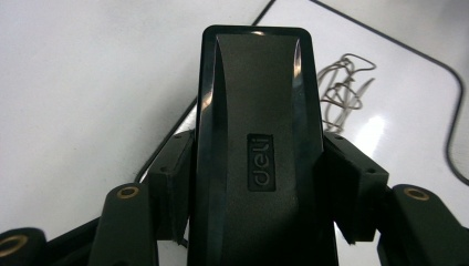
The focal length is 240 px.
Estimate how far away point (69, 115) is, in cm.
15.6
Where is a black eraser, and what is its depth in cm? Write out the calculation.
Pixel: (257, 139)
Edges: (197, 145), (321, 145)
Size in pixels = 321 − 197 = 124 px
Physical size ≈ 4.2 cm
Depth = focal length × physical size / size in pixels = 240 × 4.2 / 124 = 8.1 cm
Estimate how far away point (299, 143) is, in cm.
8.1
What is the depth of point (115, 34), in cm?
17.9
